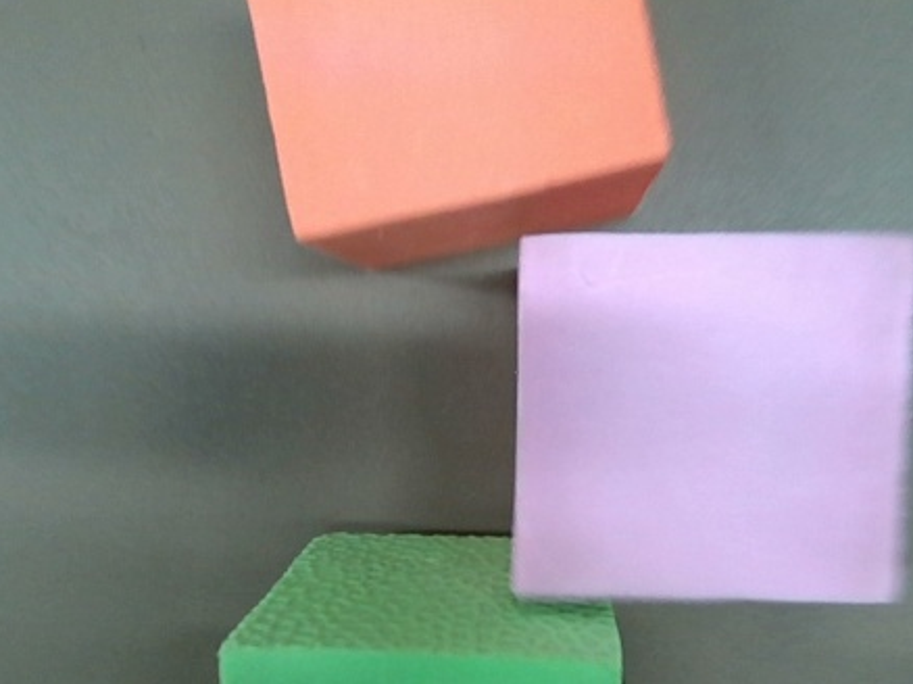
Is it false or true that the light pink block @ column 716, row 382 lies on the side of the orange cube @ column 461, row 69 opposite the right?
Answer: False.
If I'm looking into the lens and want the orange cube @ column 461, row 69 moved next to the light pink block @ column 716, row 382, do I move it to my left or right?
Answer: Left.
